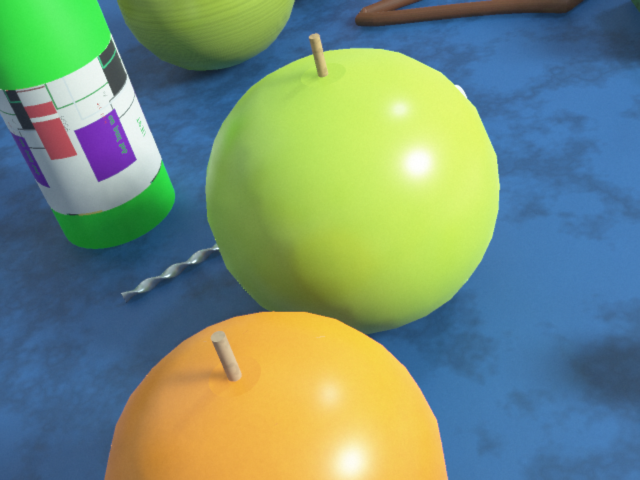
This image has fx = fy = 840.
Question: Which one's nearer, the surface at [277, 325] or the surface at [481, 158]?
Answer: The surface at [277, 325]

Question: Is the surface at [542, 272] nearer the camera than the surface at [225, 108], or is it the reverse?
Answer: The surface at [542, 272]

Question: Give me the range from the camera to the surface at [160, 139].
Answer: Approximately 0.340 meters

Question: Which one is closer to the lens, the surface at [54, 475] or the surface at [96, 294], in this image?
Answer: The surface at [54, 475]

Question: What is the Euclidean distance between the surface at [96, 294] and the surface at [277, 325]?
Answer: Approximately 0.131 meters

